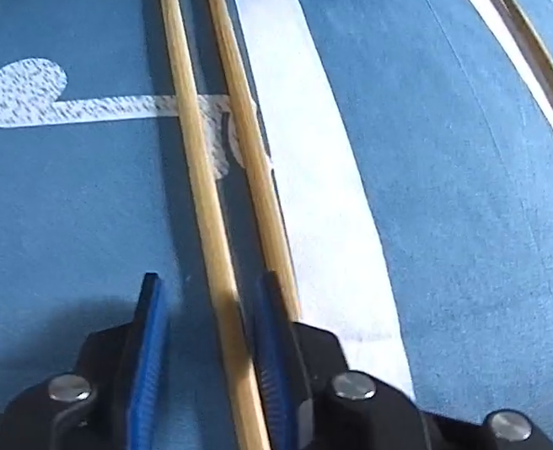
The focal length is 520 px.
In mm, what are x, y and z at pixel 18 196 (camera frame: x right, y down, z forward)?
(-74, -7, 136)

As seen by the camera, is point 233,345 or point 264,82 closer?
point 233,345

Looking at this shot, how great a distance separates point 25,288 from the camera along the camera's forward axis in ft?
0.407

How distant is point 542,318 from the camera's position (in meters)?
0.153

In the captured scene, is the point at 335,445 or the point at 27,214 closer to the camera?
the point at 335,445

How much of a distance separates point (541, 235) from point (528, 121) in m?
0.057

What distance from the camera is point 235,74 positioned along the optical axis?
17.0 cm

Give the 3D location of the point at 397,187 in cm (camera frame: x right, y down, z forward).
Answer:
(4.0, -1.2, 16.7)

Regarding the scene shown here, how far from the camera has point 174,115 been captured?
0.535ft

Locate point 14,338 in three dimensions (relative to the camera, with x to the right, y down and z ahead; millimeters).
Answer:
(-65, 30, 117)

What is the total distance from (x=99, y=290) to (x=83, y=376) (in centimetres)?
5.1

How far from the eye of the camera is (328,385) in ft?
0.275

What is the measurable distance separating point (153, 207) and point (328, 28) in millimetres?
111

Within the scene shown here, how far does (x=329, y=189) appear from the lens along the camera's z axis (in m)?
0.161

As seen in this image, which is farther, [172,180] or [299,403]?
[172,180]

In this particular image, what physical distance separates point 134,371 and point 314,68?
13.8 cm

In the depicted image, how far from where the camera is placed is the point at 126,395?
79mm

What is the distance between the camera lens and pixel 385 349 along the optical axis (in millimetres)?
137

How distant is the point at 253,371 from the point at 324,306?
2.8 cm

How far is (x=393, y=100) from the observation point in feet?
0.616

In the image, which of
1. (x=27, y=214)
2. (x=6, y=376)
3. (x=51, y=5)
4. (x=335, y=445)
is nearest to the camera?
(x=335, y=445)

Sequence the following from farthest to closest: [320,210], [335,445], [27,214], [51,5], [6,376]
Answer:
[51,5] > [320,210] > [27,214] > [6,376] > [335,445]

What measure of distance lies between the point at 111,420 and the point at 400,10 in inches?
8.38
